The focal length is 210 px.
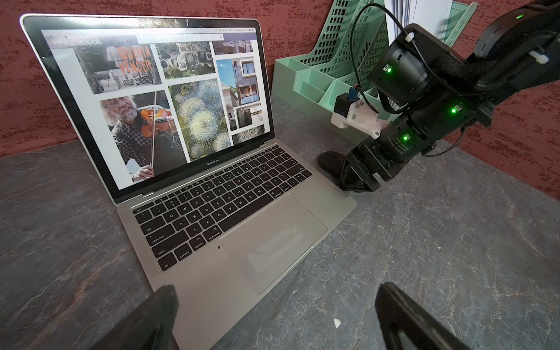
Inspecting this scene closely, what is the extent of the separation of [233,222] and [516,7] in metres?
0.73

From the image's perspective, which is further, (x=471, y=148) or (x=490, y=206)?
(x=471, y=148)

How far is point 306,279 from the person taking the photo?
0.27 m

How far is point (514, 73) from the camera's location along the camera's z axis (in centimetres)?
19.8

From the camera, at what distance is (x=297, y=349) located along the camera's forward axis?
0.22m

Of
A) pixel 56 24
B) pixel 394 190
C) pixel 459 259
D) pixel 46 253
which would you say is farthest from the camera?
pixel 394 190

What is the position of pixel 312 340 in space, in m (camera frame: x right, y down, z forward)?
(0.035, 0.166, 0.224)

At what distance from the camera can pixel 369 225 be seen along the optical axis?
34.5 cm

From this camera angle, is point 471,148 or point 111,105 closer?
point 111,105

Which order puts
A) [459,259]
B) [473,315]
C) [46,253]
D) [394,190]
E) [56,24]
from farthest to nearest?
[394,190]
[459,259]
[473,315]
[46,253]
[56,24]

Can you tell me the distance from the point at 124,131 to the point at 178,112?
7.4 centimetres

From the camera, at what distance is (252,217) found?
0.31 m

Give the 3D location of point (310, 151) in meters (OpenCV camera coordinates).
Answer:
(0.067, -0.049, 0.462)

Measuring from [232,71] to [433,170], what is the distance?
48.0cm

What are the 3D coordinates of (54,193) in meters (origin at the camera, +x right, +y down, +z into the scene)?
(-0.322, 0.025, 0.291)

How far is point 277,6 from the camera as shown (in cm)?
52.2

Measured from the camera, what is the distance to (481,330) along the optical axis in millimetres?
259

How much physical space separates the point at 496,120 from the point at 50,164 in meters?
0.95

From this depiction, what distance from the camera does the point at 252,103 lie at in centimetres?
40.2

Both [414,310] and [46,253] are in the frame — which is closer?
[414,310]

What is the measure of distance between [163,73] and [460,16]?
0.69m

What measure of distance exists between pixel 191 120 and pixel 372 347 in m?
0.37

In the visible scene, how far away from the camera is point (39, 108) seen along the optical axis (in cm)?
33.9
